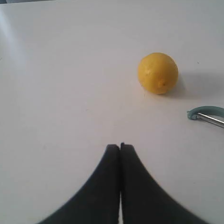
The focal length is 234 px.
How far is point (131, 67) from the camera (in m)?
0.384
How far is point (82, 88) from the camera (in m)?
0.351
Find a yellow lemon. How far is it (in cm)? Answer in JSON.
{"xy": [157, 74], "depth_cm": 29.1}
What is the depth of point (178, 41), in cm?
43.8
